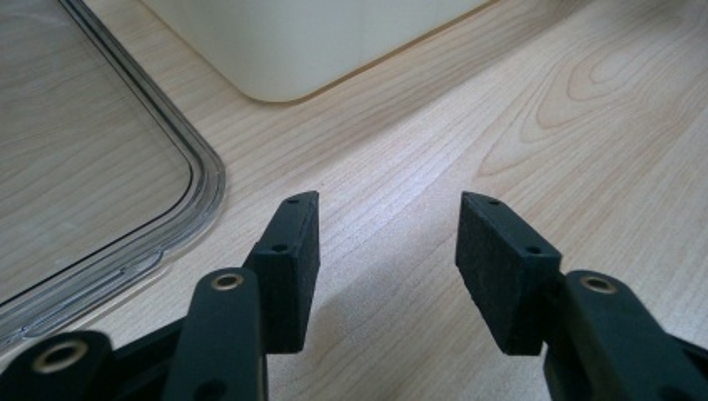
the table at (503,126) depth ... 17 centimeters
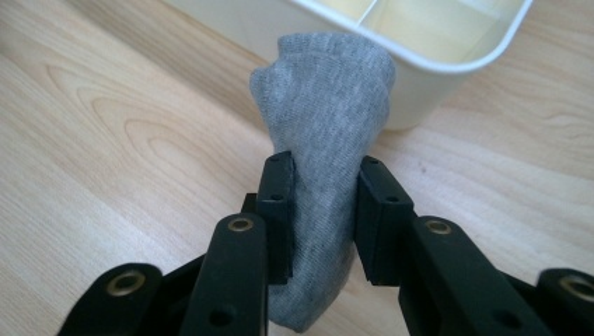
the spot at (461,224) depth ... 17 centimeters
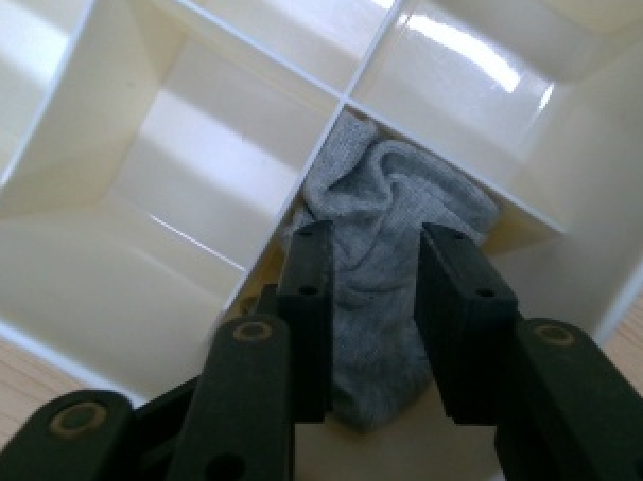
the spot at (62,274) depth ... 10 centimeters
